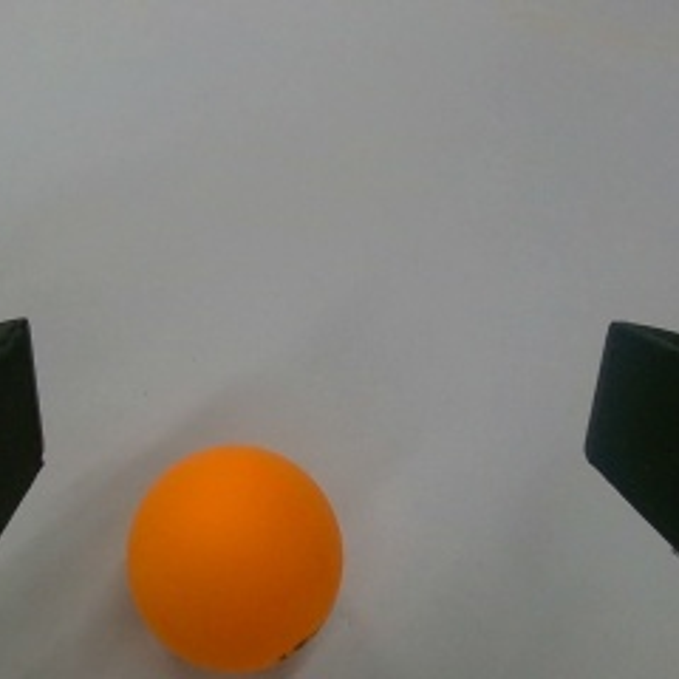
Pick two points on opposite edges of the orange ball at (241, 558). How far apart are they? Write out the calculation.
Real span ≈ 3.8 cm
Opposite edges: (128, 558), (343, 558)
Span in the image = 343 − 128 = 215 px
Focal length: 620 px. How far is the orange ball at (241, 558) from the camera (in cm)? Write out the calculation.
Distance from the camera = focal length × real span ÷ span in the image = 620 × 3.8 ÷ 215 = 11.0 cm
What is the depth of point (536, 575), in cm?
14.4
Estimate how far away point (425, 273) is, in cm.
18.8
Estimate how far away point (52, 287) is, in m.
0.164
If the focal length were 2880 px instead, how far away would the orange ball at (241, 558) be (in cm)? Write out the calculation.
Distance from the camera = focal length × real span ÷ span in the image = 2880 × 3.8 ÷ 215 = 50.9 cm
